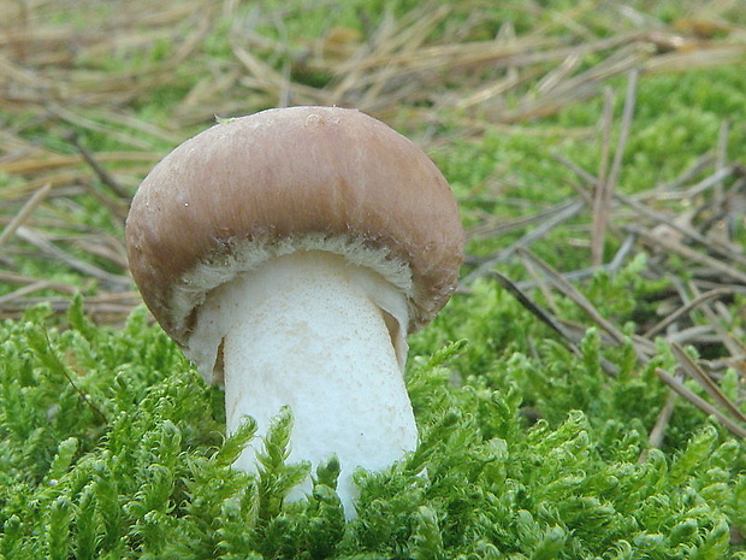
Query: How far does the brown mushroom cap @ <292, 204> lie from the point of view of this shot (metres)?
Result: ~0.136 m
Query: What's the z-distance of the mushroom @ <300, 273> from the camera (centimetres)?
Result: ~14.7 cm
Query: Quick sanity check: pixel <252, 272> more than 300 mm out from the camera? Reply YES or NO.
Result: NO
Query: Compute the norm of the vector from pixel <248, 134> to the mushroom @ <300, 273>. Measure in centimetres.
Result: ~2.2 cm
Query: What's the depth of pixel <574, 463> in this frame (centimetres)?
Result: ~14.7 cm
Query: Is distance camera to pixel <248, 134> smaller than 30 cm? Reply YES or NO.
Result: YES
